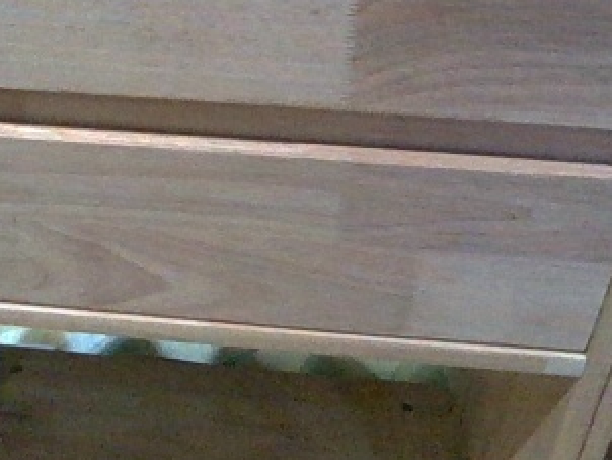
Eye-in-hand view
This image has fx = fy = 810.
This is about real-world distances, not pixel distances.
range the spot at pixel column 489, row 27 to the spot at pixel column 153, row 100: 18.0 cm
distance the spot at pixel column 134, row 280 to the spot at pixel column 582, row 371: 29.1 cm
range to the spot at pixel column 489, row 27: 39.6 cm
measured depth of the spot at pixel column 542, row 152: 45.1 cm
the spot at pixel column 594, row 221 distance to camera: 46.4 cm
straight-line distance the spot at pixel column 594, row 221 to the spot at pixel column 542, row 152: 5.1 cm
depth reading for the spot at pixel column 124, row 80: 42.2 cm
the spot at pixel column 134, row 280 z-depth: 50.6 cm
